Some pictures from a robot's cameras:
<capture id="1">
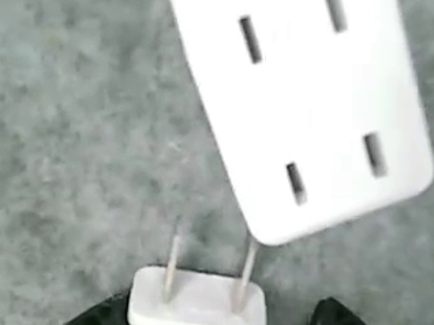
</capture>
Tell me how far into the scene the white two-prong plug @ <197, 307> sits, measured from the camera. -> 10.8 cm
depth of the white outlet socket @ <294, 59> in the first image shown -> 8.8 cm
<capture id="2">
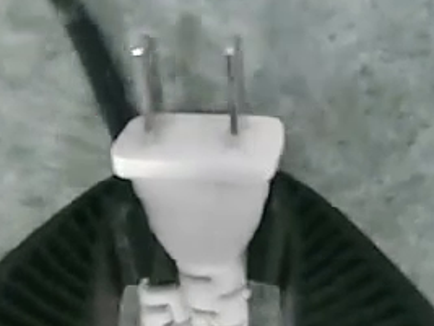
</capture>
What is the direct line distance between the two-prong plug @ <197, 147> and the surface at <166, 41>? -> 1.8 cm
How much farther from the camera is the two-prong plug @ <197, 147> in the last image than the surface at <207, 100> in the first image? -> 2.3 cm
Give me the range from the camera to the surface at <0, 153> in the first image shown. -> 10.7 cm
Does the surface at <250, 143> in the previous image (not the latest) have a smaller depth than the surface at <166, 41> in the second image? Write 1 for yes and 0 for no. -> 1
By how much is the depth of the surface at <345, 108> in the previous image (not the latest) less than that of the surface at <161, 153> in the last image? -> 2.1 cm
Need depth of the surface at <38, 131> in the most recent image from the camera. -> 12.4 cm
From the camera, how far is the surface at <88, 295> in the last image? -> 9.7 cm
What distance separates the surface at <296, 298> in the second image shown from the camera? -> 9.6 cm
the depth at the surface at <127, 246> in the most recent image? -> 11.3 cm
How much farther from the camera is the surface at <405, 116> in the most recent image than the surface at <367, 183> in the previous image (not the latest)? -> 3.0 cm
